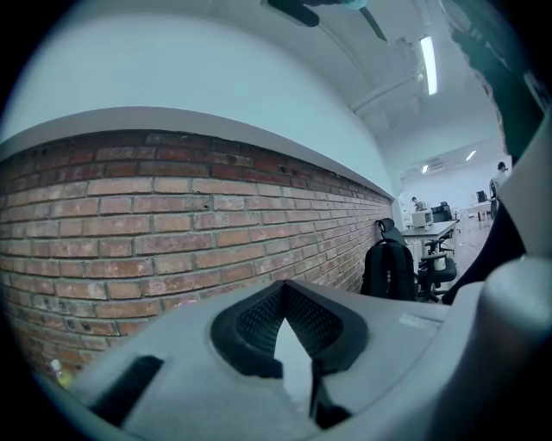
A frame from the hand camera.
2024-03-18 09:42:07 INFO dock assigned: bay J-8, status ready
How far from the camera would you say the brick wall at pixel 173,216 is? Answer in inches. 12.6
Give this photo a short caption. A gripper's fisheye view of an office with exposed brick.
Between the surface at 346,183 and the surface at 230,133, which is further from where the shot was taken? surface at 346,183
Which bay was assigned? The assigned bay was J-8.
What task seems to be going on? Unclear; the gripper holds nothing
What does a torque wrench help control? How tightly a bolt is fastened
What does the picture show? A fisheye view over a gripper with dark fingers, facing a brick wall, with a black backpack, desks and people off to the right.
